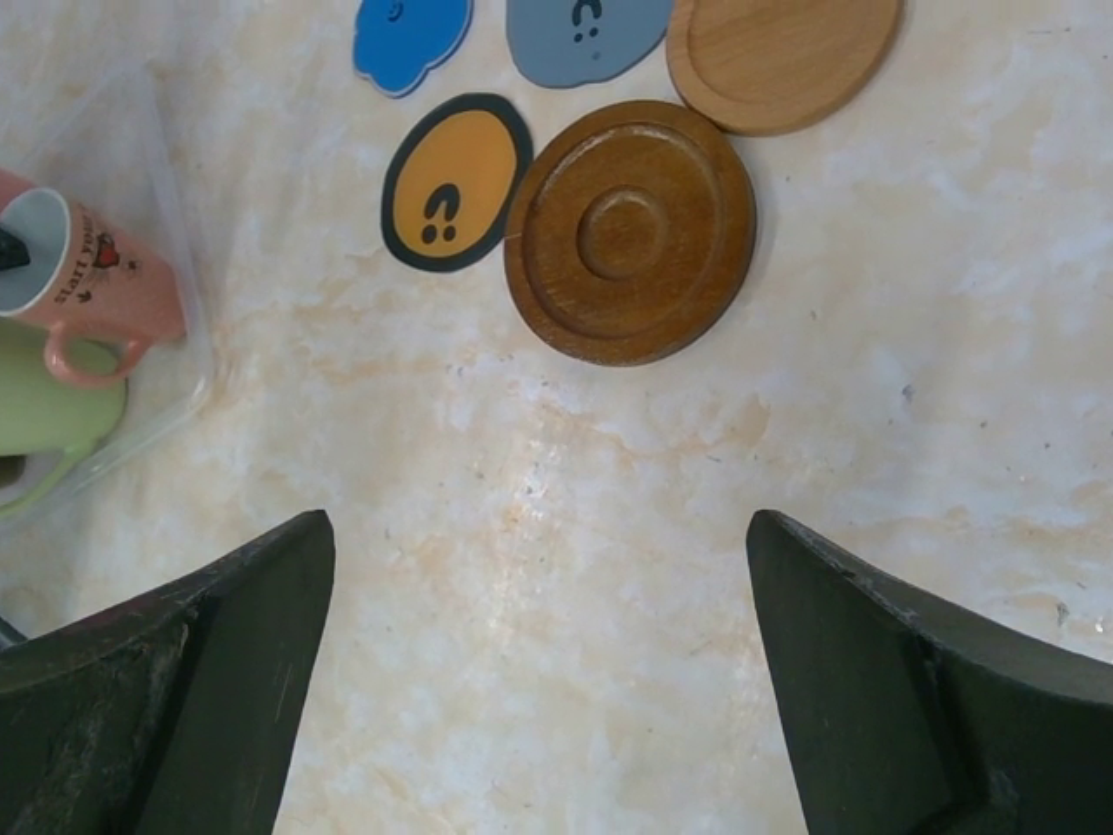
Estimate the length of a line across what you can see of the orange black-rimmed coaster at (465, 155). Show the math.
True span: about 8.9 cm
Edges: (419, 269), (487, 93)
Span in pixels = sqrt((487 - 419)^2 + (269 - 93)^2) = 189 px
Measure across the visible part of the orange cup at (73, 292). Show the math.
True span: about 6.5 cm
Edges: (40, 327), (129, 236)
Span in pixels = sqrt((129 - 40)^2 + (327 - 236)^2) = 127 px
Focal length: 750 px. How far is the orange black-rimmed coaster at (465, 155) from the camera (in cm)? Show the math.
Distance from the camera = focal length * true span / span in pixels = 750 * 8.9 / 189 = 35.3 cm
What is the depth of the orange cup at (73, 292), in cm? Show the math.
Distance from the camera = focal length * true span / span in pixels = 750 * 6.5 / 127 = 38.4 cm
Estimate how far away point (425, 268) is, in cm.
36.8
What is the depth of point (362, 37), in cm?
39.8
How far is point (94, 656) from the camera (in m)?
0.077
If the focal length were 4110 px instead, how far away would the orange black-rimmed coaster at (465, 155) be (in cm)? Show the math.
Distance from the camera = focal length * true span / span in pixels = 4110 * 8.9 / 189 = 193.5 cm
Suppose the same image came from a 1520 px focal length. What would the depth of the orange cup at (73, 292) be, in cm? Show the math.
Distance from the camera = focal length * true span / span in pixels = 1520 * 6.5 / 127 = 77.8 cm
